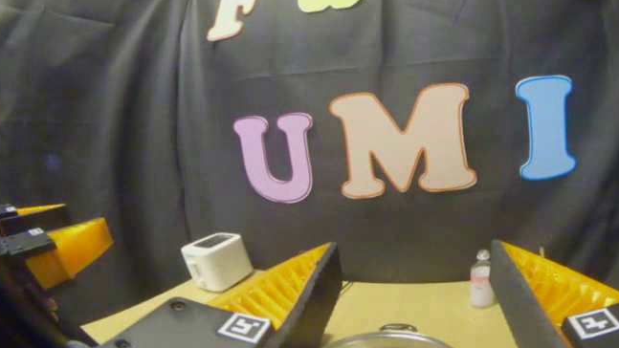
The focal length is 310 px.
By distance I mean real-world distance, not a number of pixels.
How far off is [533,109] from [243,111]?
81.8cm

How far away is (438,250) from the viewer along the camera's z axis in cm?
78.5

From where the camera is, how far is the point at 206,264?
0.822 m

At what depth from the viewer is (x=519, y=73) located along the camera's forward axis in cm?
60.3

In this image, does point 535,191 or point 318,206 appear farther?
point 318,206

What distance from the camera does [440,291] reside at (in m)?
0.748

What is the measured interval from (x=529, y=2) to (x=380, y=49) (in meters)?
0.459

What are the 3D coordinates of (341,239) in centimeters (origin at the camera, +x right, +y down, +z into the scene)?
(8.3, 22.1, 89.9)

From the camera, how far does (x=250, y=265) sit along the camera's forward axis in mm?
978

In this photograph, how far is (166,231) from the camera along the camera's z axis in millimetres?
987

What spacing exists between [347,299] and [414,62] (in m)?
0.759

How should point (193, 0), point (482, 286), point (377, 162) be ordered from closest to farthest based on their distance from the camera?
point (482, 286), point (377, 162), point (193, 0)

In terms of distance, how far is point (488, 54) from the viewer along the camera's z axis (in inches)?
24.76

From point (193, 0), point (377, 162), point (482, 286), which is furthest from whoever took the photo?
point (193, 0)

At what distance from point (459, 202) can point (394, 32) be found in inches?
21.90

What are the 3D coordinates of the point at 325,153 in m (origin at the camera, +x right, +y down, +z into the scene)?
(0.046, -0.065, 0.865)

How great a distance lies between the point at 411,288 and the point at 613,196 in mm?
656

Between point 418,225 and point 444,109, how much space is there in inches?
14.30

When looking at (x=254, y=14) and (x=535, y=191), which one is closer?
(x=535, y=191)

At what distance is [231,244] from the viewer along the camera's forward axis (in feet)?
3.002

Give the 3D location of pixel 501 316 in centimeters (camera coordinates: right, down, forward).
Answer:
(39.2, 40.6, 54.5)

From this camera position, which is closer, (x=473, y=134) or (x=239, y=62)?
(x=473, y=134)

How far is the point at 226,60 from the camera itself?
90.7cm
